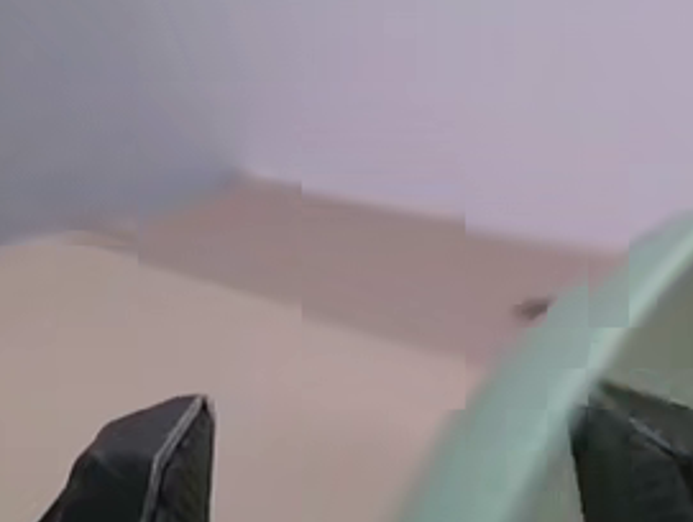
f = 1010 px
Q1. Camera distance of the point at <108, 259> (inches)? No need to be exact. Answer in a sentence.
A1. The point at <108, 259> is at a depth of 31 inches.

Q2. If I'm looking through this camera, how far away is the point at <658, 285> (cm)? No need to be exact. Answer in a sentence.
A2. The range from the camera to the point at <658, 285> is 11 centimeters.

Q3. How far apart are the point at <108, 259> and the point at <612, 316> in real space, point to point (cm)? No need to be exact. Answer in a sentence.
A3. distance from the point at <108, 259> to the point at <612, 316> is roughly 72 centimeters

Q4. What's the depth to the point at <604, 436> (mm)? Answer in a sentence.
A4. The point at <604, 436> sits 87 millimeters from the camera.

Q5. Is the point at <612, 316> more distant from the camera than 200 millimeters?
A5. no

